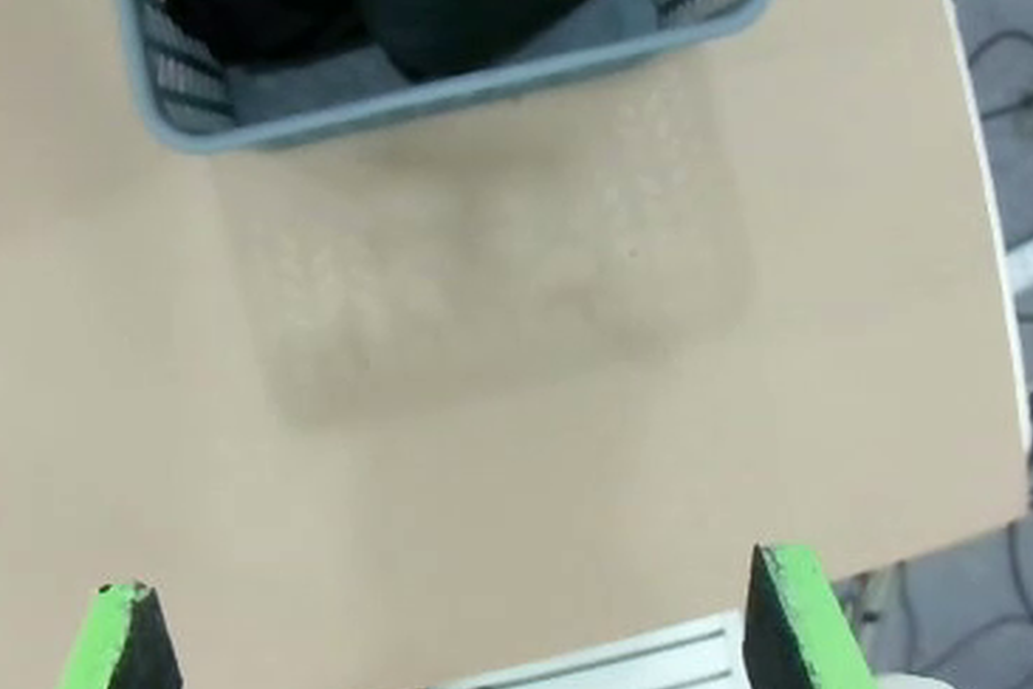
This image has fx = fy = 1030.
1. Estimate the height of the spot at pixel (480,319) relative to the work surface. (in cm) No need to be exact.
0 cm
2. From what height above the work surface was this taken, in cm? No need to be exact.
46 cm
